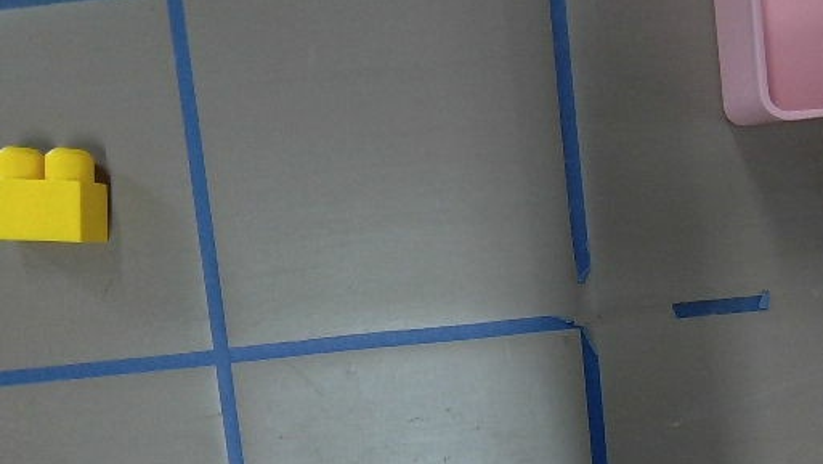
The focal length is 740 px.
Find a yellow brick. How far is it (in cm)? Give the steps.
Position in the image: (52, 195)
Edges: (55, 148), (55, 241)
Size in the image = 241 - 148 = 93 px
True size ~ 5.8 cm
Distance from the camera = focal length * true size / size in the image = 740 * 5.8 / 93 = 46.2 cm
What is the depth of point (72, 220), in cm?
45.1
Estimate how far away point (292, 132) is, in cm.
47.5
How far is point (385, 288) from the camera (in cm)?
48.2
